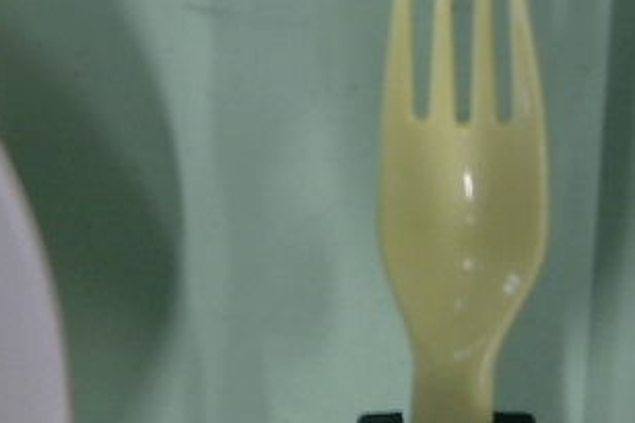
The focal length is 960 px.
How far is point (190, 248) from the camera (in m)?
0.176
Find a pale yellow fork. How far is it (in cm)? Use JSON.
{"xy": [464, 186], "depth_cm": 15.0}
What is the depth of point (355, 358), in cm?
18.5
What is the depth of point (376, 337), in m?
0.184
